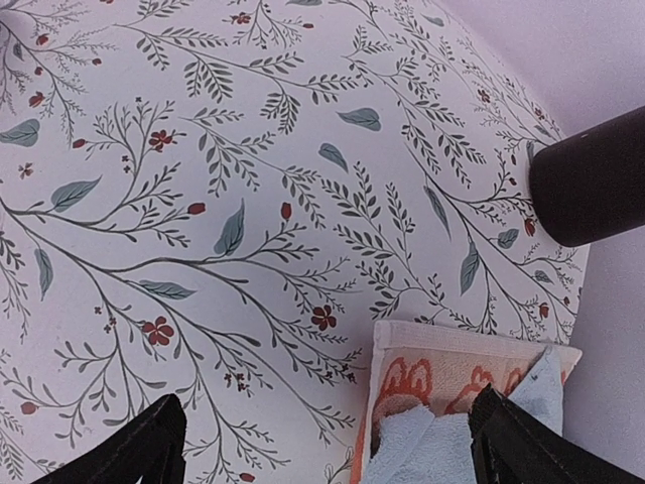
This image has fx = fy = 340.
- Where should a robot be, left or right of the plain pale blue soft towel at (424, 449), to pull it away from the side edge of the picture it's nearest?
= left
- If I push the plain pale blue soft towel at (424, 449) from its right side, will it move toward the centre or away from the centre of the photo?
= toward the centre
